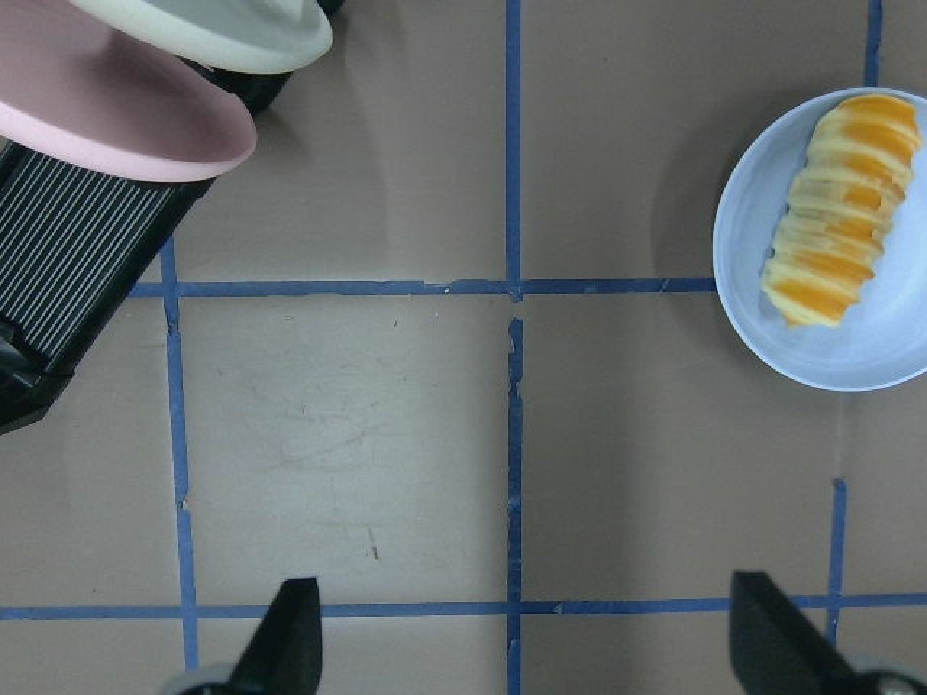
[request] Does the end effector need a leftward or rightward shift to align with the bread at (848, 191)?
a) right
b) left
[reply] a) right
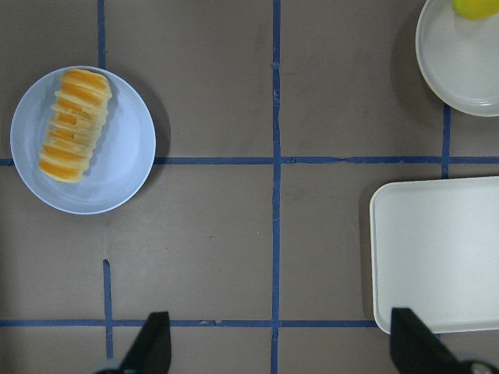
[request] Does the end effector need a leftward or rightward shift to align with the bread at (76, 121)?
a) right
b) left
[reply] b) left
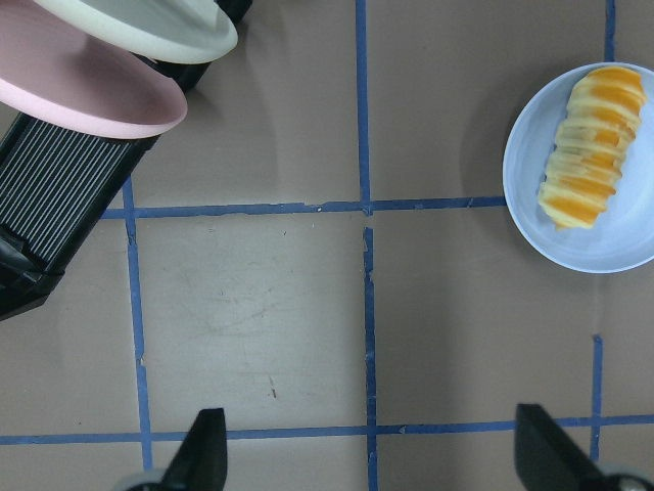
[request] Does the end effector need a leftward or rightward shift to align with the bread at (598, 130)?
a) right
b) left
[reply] a) right
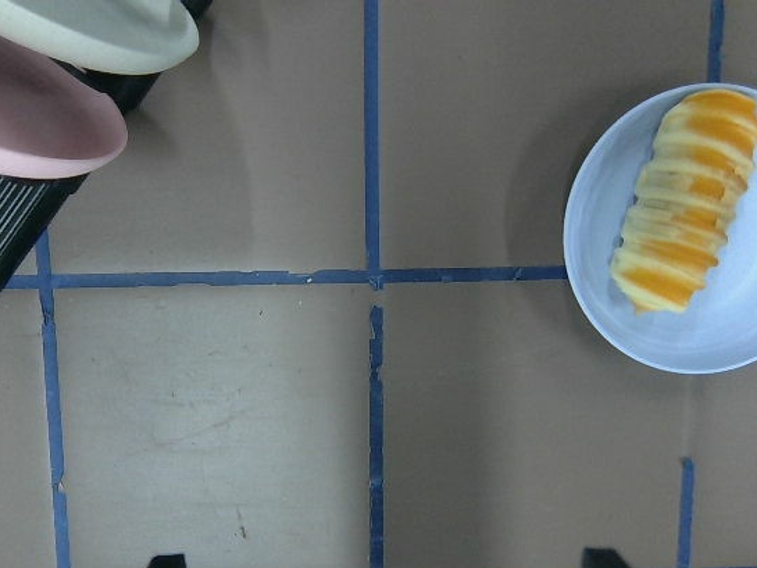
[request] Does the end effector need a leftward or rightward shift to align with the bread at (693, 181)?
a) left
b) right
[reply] b) right
